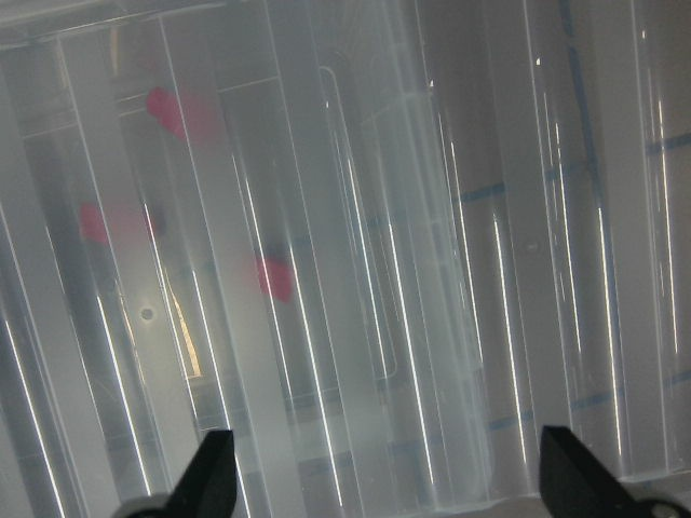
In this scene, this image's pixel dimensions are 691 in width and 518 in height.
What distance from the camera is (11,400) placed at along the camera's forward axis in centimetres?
50.3

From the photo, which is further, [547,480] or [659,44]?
[659,44]

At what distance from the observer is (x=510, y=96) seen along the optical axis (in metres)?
0.473

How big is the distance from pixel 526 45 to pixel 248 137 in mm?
273

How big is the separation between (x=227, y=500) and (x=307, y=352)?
36.6 cm

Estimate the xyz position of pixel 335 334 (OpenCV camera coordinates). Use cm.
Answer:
(-1.7, 7.8, 49.9)

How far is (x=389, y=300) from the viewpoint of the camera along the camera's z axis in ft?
1.628

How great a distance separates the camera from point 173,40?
450mm

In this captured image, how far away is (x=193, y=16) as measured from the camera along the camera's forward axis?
447mm

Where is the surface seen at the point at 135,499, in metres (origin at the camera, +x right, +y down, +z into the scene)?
(-0.227, 0.256, 0.521)

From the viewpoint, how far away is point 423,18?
1.509ft

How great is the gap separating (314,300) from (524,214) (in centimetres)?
22.3

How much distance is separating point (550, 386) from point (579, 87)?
30.0cm

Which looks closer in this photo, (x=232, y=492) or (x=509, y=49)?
(x=232, y=492)

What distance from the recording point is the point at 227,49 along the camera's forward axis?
45.2 centimetres

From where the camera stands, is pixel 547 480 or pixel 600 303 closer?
pixel 547 480

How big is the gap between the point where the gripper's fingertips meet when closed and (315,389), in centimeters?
35.9

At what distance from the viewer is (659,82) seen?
474 mm

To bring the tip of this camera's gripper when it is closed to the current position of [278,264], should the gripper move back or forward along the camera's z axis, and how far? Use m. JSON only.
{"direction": "forward", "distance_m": 0.327}

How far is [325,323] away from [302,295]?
0.036m

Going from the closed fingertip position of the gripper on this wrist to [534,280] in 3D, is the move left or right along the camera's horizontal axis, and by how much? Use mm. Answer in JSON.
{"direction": "right", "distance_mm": 173}

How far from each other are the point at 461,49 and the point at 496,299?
9.61 inches

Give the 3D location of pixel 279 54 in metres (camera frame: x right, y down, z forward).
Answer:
(-0.066, -0.183, 0.454)

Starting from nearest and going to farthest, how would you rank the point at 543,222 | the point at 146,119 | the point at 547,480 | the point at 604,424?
the point at 547,480, the point at 146,119, the point at 543,222, the point at 604,424

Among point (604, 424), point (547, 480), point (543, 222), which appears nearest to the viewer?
point (547, 480)

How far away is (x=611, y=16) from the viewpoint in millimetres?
464

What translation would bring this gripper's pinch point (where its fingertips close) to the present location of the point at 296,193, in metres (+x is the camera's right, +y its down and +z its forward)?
(-0.064, -0.119, 0.316)
